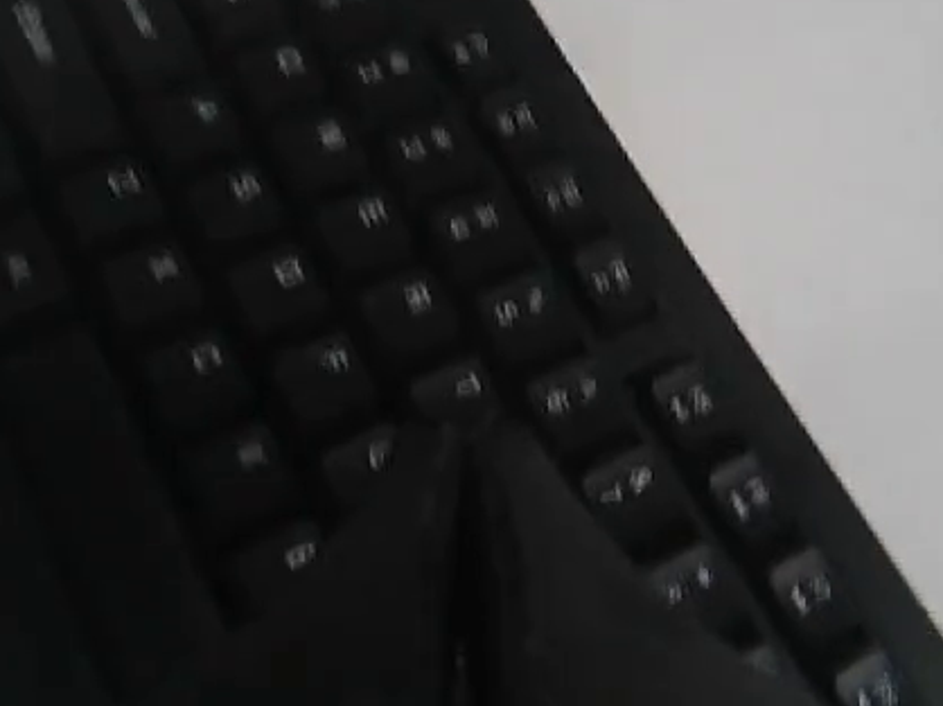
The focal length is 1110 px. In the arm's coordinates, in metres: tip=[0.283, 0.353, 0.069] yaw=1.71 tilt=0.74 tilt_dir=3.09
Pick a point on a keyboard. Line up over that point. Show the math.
Keyboard: pixel (188, 206)
Going straight down, the gripper lands at: (364, 600)
Gap right in the image ≈ -0.036 m
Gap up in the image ≈ 0.067 m
Image right, in the arm's axes = (cos(yaw), sin(yaw)) = (cos(1.71), sin(1.71)) = (-0.139, 0.990)
Image up, in the arm's axes = (-sin(yaw), cos(yaw)) = (-0.990, -0.139)
Move = gap right · image right + gap up · image up = -0.036 · (-0.139, 0.990) + 0.067 · (-0.990, -0.139) = (-0.061, -0.045) m
Goal = tip + move = (0.283, 0.353) + (-0.061, -0.045) = (0.222, 0.308) m
Distance to move = √((-0.061)² + (-0.045)²) = 0.076 m
Lined up already (within 0.02 m)? 0.076 ≥ 0.02, so no
